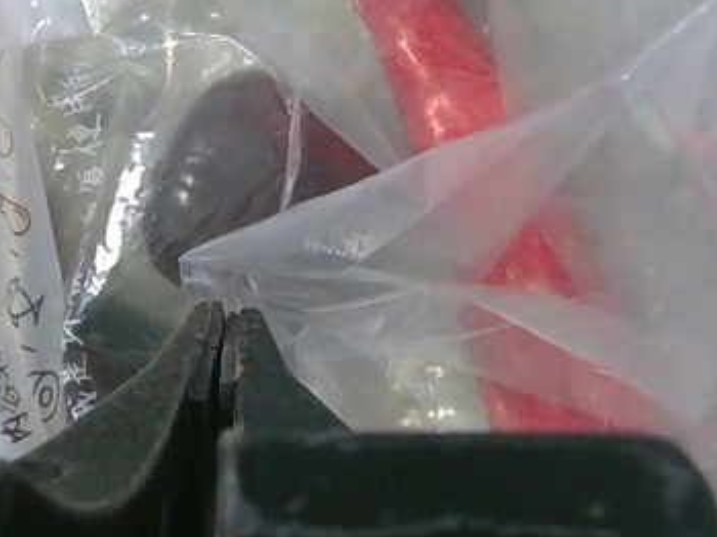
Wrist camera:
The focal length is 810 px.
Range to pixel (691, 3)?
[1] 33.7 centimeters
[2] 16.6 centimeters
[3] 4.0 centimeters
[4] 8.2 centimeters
[2]
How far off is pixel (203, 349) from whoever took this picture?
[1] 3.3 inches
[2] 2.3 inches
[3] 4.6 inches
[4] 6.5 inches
[3]
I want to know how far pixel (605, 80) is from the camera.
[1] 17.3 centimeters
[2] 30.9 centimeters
[1]
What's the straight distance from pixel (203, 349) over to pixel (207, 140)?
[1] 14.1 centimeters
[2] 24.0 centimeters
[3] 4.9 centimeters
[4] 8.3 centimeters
[4]
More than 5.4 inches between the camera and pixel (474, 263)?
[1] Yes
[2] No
[1]
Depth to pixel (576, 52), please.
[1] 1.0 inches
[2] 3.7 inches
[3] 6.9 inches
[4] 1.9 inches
[3]
